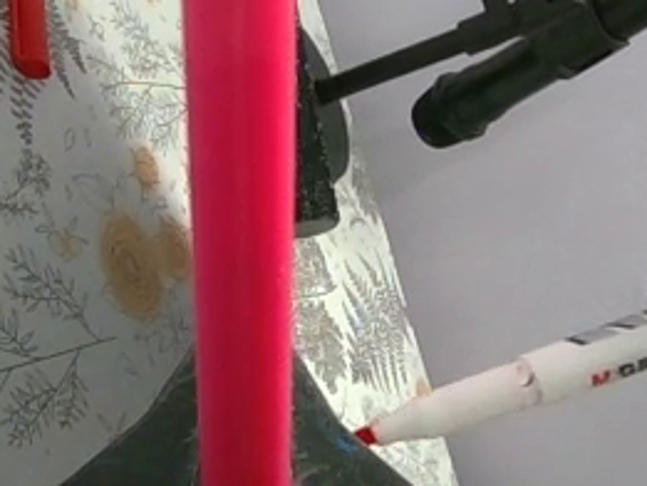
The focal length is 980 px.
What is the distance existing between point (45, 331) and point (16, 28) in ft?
0.383

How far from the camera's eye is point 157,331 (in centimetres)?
39.5

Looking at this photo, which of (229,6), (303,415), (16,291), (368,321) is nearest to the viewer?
(229,6)

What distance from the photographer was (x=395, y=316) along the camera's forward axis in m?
0.704

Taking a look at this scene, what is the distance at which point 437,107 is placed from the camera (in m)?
0.668

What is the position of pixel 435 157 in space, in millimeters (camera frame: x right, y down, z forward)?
(87, -67, 778)

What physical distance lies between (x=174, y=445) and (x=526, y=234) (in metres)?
0.677

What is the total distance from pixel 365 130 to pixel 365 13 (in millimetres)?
96

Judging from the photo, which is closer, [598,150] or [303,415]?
[303,415]

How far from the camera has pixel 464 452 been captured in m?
0.770

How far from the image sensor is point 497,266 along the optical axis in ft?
2.496

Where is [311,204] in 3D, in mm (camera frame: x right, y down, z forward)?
(-7, -20, 523)

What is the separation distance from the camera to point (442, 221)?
0.776 metres

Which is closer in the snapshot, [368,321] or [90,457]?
[90,457]

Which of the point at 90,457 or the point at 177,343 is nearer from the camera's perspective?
the point at 90,457

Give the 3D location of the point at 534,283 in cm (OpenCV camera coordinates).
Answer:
(15.9, 3.1, 75.2)

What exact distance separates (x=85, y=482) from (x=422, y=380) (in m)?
0.640

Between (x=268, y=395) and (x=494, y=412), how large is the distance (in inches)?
4.58

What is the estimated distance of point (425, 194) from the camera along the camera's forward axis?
0.782m

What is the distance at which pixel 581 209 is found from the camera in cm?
74.1

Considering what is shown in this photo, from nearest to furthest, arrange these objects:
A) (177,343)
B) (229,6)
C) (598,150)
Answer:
(229,6) < (177,343) < (598,150)

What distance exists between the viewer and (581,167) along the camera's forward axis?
74.1 cm

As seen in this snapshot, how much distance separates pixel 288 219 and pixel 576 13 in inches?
21.72
